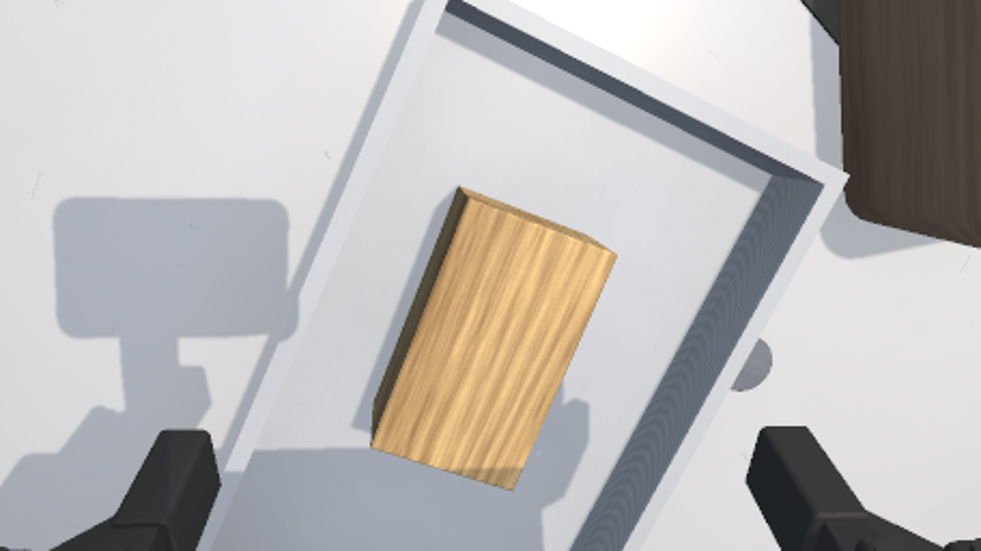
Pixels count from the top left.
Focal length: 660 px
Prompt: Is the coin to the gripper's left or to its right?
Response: right

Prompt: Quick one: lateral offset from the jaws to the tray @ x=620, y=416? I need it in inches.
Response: right: 2.2

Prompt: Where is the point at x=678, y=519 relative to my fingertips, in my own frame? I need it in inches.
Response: right: 3.2 / down: 4.5 / forward: 3.2

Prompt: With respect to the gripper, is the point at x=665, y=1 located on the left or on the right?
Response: right

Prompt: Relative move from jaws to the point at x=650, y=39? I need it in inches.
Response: right: 2.3 / up: 2.2 / forward: 4.9

